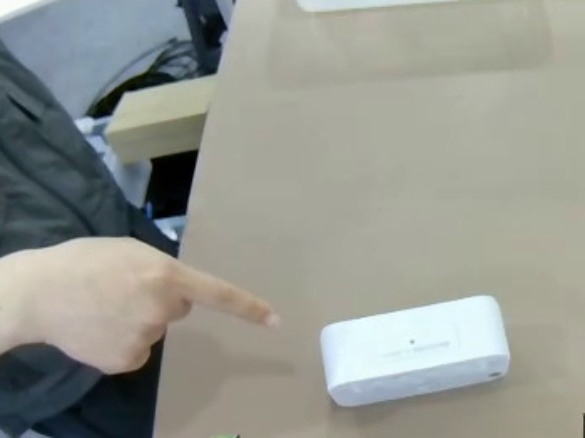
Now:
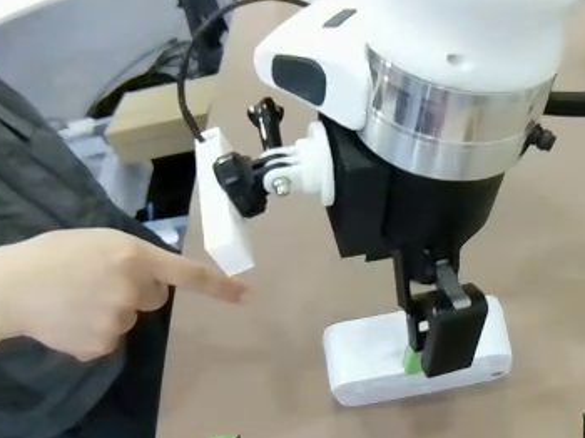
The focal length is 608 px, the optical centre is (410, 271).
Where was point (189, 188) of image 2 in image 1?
[188, 188]
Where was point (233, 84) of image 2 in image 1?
[232, 85]
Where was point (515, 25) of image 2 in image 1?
moved
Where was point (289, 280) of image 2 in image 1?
[287, 279]
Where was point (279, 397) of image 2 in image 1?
[277, 396]
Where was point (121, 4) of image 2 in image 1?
[121, 3]
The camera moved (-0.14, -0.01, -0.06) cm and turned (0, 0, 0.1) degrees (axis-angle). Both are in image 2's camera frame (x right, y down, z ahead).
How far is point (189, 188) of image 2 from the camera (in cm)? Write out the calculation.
Match in image 1: (188, 188)
Lens distortion: too large to triangulate
Depth by eye ≈ 167.1 cm
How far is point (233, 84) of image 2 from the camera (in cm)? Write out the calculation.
Match in image 1: (232, 85)
Lens distortion: too large to triangulate
Depth by eye ≈ 67.7 cm
